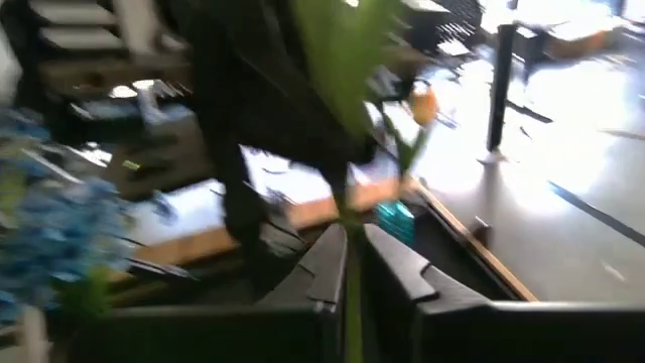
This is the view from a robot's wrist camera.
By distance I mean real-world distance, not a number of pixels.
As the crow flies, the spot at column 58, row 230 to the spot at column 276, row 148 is 0.313 m.
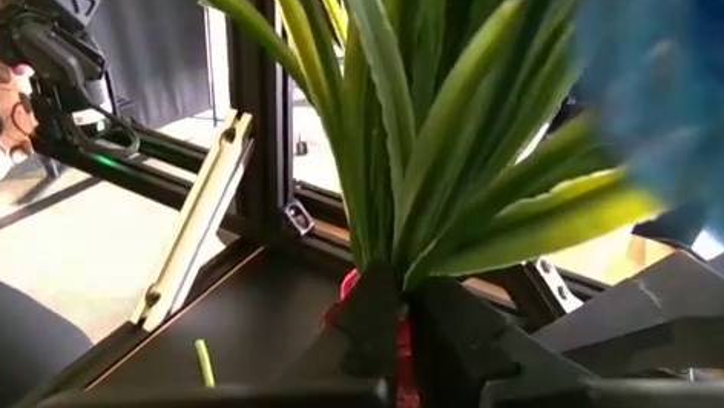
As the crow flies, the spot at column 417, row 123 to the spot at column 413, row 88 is 0.007 m.
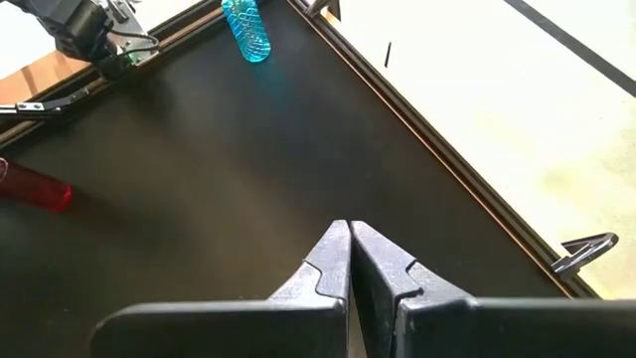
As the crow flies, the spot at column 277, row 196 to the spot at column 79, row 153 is 0.388 m.
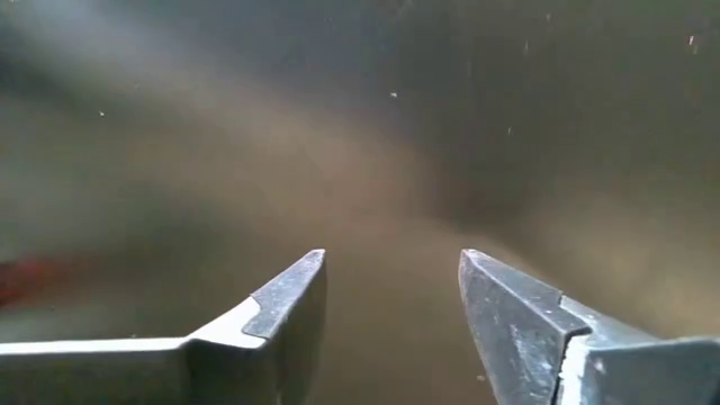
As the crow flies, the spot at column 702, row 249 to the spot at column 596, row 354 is 0.222 m.
